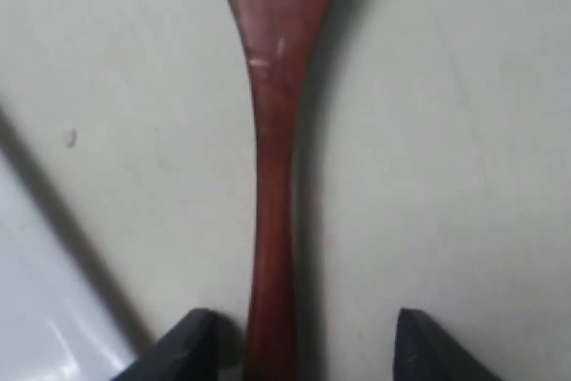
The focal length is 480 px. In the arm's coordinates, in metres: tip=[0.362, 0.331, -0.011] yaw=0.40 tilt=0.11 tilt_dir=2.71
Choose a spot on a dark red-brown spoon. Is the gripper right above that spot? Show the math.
Dark red-brown spoon: pixel (279, 29)
Where the gripper would land: (309, 343)
Gap right in the image ≈ -0.006 m
Gap up in the image ≈ 0.072 m
Image right, in the arm's axes = (cos(yaw), sin(yaw)) = (cos(0.40), sin(0.40)) = (0.921, 0.389)
Image up, in the arm's axes = (-sin(yaw), cos(yaw)) = (-0.389, 0.921)
Move = gap right × image right + gap up × image up = -0.006 × (0.921, 0.389) + 0.072 × (-0.389, 0.921) = (-0.034, 0.064) m
New position = tip + move = (0.362, 0.331) + (-0.034, 0.064) = (0.328, 0.395) m
Distance to move = √((-0.034)² + 0.064²) = 0.072 m
Lined up (within 0.02 m)? 0.072 ≥ 0.02, so no
